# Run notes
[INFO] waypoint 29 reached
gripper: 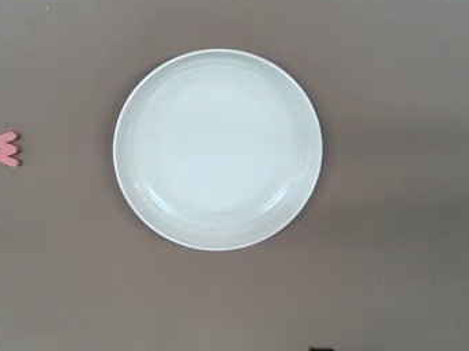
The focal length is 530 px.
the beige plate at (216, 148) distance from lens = 521 millimeters
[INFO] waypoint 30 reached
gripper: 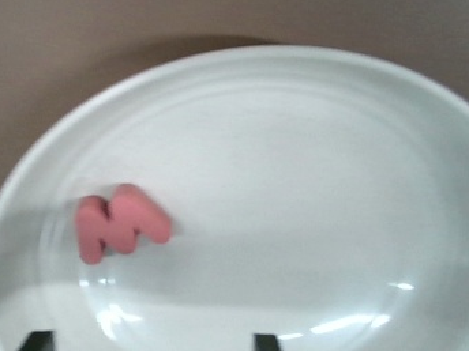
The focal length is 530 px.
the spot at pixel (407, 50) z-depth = 174 millimeters
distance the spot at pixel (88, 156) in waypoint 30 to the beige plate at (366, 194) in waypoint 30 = 99 millimeters
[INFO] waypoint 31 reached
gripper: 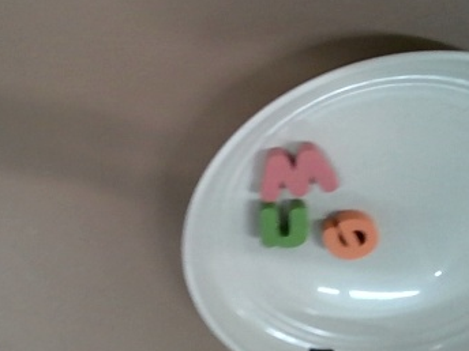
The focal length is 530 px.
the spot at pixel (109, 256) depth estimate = 284 millimeters
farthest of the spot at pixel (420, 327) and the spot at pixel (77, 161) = the spot at pixel (420, 327)
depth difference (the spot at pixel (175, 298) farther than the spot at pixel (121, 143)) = 53 millimeters
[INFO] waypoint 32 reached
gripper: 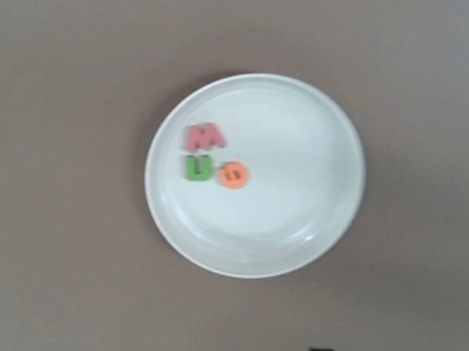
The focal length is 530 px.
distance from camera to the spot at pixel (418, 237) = 538 millimeters
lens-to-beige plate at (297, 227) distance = 522 millimeters
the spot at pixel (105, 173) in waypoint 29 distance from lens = 526 millimeters
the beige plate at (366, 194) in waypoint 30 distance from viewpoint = 194 millimeters
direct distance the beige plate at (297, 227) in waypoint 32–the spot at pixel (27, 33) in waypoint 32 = 310 millimeters
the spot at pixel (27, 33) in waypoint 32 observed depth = 452 millimeters
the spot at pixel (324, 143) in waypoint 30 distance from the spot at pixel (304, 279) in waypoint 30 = 60 millimeters
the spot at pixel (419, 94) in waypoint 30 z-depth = 161 millimeters
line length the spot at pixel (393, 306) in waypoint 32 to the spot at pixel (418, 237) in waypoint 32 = 81 millimeters
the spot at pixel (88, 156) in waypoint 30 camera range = 173 millimeters
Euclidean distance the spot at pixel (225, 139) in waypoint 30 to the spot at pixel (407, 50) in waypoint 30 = 65 millimeters
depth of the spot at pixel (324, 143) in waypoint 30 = 182 millimeters
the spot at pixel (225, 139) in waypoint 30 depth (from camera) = 179 millimeters
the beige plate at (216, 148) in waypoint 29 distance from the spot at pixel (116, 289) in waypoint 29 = 190 millimeters
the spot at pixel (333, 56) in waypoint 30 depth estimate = 149 millimeters
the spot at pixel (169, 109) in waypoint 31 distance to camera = 238 millimeters
